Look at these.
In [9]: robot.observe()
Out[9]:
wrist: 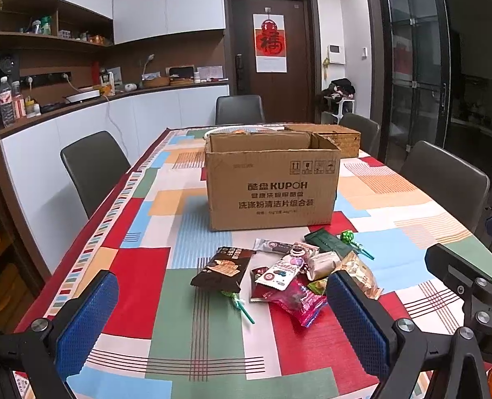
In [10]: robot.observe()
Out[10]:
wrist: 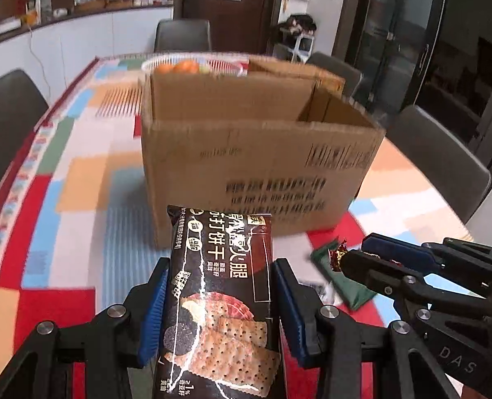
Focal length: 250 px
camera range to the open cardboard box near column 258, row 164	20.8 cm
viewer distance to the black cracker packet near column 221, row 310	9.5 cm
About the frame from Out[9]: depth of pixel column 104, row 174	95.0 cm
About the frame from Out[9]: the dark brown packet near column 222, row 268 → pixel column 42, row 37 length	168.2 cm
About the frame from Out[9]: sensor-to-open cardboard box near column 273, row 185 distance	42.2 cm
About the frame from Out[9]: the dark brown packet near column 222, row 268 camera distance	32.4 cm
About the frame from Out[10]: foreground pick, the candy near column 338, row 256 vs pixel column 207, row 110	the candy near column 338, row 256
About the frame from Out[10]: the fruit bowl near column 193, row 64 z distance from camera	59.6 cm
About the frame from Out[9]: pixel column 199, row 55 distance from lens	213.1 cm
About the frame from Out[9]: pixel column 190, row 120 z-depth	215.0 cm
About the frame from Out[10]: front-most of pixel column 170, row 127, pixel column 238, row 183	pixel column 170, row 127
